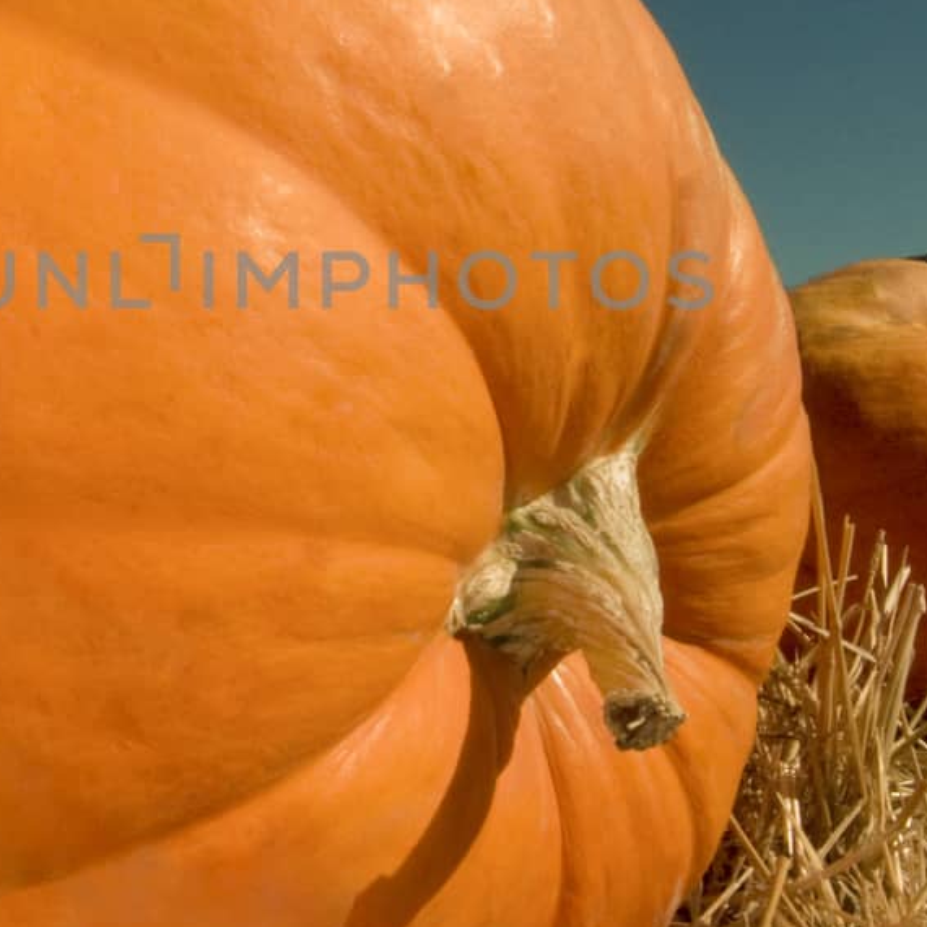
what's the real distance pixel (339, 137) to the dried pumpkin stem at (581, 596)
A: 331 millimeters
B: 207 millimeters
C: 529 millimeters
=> B
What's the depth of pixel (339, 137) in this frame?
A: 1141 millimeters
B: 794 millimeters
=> B
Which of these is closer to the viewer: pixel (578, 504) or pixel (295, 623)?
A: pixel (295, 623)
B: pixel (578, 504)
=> A
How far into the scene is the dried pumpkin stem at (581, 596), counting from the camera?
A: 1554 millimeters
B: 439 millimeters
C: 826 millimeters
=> C
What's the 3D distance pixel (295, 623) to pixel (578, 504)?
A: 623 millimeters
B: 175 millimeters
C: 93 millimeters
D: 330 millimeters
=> B
